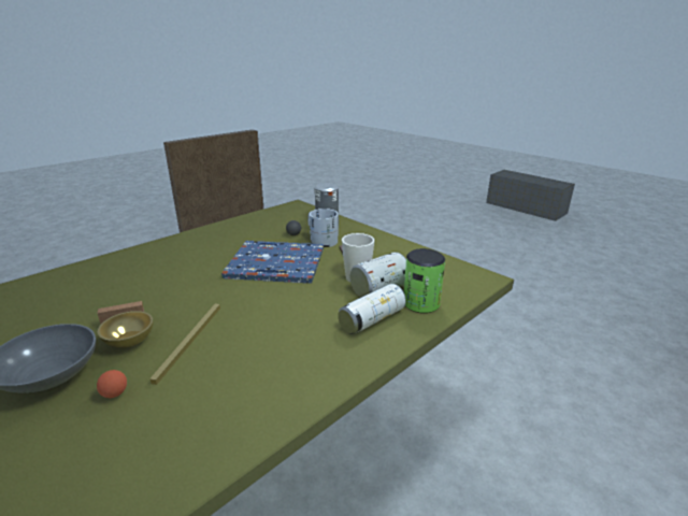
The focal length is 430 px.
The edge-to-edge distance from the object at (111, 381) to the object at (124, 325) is 2.7 in.
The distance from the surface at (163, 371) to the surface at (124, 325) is 6.3 in.
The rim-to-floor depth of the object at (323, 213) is 3.0 in.
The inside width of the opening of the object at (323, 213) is 2.7 in.
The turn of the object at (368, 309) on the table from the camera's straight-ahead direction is 49 deg.
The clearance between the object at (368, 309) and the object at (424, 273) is 0.4 in.
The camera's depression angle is 26 deg.
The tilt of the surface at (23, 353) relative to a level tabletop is 49 deg.
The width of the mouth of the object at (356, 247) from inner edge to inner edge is 2.5 in.
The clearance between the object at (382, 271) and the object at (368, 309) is 0.3 in.
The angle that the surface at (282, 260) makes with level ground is 0 deg.
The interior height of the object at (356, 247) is 3.5 in.
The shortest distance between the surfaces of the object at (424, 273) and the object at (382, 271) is 0.6 in.
